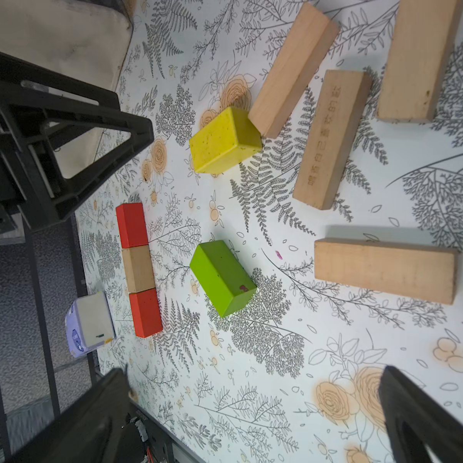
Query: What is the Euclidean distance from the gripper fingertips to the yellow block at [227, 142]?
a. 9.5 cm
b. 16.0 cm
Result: b
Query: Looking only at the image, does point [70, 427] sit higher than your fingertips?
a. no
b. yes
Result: a
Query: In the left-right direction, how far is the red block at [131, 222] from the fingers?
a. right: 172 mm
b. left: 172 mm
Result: b
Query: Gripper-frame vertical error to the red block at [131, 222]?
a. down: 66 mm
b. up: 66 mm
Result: a
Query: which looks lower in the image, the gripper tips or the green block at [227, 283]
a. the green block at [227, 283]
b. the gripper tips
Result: b
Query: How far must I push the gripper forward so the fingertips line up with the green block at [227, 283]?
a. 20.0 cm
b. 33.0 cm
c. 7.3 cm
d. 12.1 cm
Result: d
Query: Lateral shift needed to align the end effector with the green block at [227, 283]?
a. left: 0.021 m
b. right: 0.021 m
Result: a
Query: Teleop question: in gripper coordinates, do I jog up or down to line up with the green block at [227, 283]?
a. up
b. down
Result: b
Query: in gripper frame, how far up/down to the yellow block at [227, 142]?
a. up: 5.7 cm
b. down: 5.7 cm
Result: a
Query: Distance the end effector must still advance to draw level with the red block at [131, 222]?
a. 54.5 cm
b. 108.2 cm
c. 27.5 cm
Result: c
